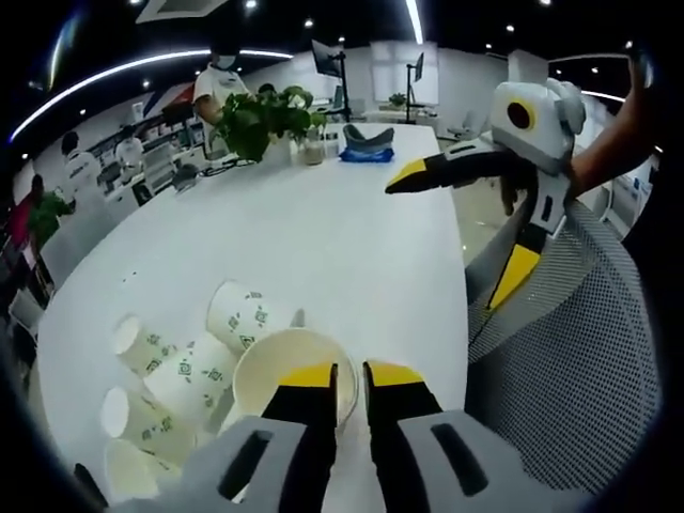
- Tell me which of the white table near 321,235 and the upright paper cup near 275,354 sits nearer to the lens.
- The upright paper cup is closer to the camera.
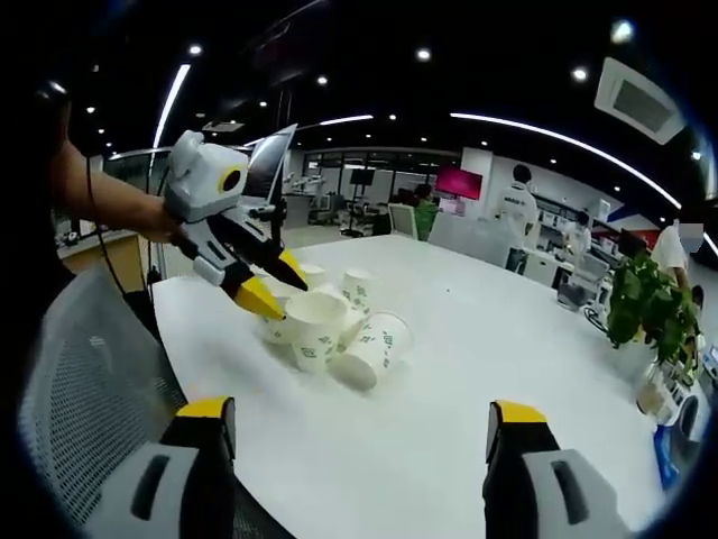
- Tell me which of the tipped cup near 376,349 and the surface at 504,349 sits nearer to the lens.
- The tipped cup near 376,349 is closer to the camera.
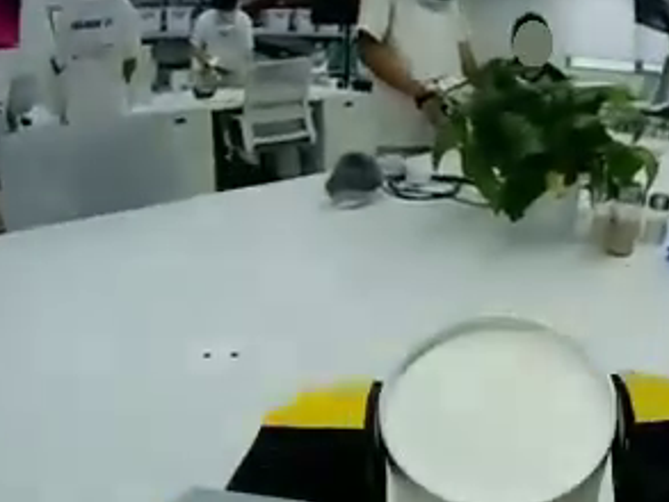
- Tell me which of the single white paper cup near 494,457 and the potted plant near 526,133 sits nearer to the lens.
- The single white paper cup is closer to the camera.
